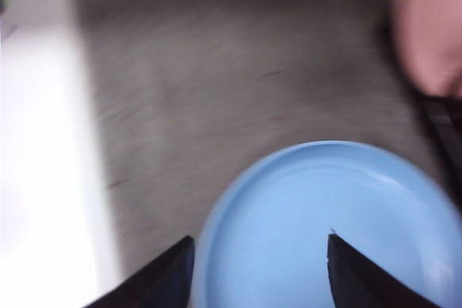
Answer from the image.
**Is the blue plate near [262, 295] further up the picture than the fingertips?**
no

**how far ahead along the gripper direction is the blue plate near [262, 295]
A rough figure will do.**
10 cm

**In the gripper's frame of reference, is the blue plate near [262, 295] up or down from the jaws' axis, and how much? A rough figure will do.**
11 cm down

